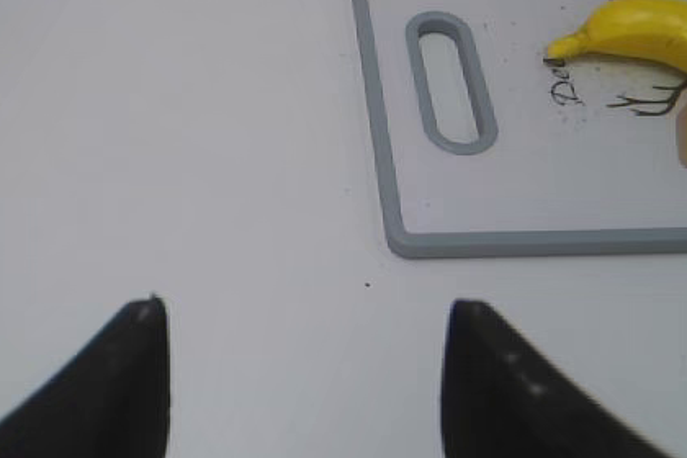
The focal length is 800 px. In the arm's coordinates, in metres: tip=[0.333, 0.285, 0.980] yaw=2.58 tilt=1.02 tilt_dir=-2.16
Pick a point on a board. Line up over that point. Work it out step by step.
Board: at (393, 141)
Spot straight below the gripper: below the image
Error right in the image ≈ 0.060 m
Error up in the image ≈ 0.221 m
Image right, in the arm's axes = (cos(yaw), sin(yaw)) = (cos(2.58), sin(2.58)) = (-0.846, 0.533)
Image up, in the arm's axes = (-sin(yaw), cos(yaw)) = (-0.533, -0.846)
Move = error right × image right + error up × image up = 0.060 × (-0.846, 0.533) + 0.221 × (-0.533, -0.846) = (-0.169, -0.155) m
Goal = tip + move = (0.333, 0.285) + (-0.169, -0.155) = (0.164, 0.130) m
Length of the move = √((-0.169)² + (-0.155)²) = 0.229 m
Lined up to begin with (within 0.02 m)? 0.229 ≥ 0.02, so no
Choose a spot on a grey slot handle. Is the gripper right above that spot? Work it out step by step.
Grey slot handle: at (450, 84)
Spot straight below the gripper: below the image
Error right in the image ≈ 0.097 m
Error up in the image ≈ 0.267 m
Image right, in the arm's axes = (cos(yaw), sin(yaw)) = (cos(2.58), sin(2.58)) = (-0.846, 0.533)
Image up, in the arm's axes = (-sin(yaw), cos(yaw)) = (-0.533, -0.846)
Move = error right × image right + error up × image up = 0.097 × (-0.846, 0.533) + 0.267 × (-0.533, -0.846) = (-0.224, -0.174) m
Goal = tip + move = (0.333, 0.285) + (-0.224, -0.174) = (0.109, 0.111) m
Length of the move = √((-0.224)² + (-0.174)²) = 0.284 m
Lined up (within 0.02 m)? 0.284 ≥ 0.02, so no
